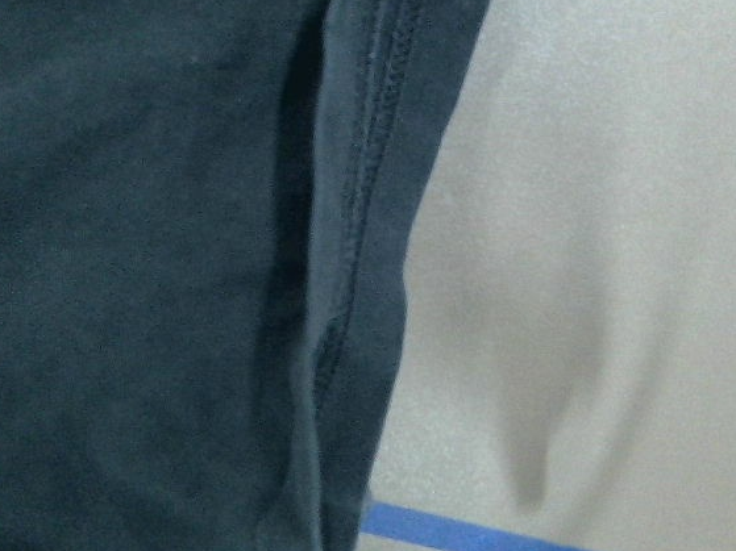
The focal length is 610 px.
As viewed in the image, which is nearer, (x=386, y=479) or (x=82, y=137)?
(x=82, y=137)

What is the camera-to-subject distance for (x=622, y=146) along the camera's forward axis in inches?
6.26

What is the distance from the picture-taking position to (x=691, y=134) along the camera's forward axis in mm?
160

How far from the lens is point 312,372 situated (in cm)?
15.3

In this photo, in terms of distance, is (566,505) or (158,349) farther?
(566,505)

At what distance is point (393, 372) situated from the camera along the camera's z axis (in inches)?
6.21

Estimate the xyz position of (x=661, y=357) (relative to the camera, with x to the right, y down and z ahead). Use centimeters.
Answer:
(8.3, 2.3, 17.0)

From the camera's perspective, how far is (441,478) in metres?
0.169

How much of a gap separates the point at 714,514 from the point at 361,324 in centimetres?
12.3

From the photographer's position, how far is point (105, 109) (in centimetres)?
13.4

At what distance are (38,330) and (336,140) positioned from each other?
80mm

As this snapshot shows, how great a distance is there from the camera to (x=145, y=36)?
13.5 centimetres

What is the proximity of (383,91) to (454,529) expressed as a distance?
12.0 cm

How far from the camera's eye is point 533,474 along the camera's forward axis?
0.172m

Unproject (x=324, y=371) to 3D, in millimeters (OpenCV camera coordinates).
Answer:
(-11, 24, 153)

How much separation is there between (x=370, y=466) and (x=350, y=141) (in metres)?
0.084

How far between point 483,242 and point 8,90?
11.6cm

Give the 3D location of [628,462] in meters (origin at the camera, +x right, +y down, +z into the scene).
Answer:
(0.075, 0.054, 0.174)

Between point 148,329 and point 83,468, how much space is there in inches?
1.53

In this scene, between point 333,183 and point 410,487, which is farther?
point 410,487

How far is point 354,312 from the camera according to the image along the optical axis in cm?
15.1
